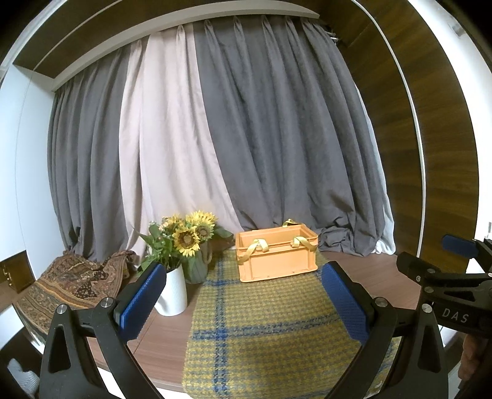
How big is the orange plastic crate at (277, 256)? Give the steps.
Real span ~ 28.1 cm
Edges: (236, 258), (317, 245)
Apparent span = sqrt((317 - 236)**2 + (258 - 245)**2) = 82 px
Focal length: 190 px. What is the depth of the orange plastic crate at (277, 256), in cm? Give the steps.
Depth = focal length * real span / apparent span = 190 * 28.1 / 82 = 65.1 cm
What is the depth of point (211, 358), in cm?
31.3
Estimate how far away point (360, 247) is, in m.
0.691
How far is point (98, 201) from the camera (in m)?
0.707
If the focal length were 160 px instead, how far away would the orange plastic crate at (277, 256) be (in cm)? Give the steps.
Depth = focal length * real span / apparent span = 160 * 28.1 / 82 = 54.8 cm
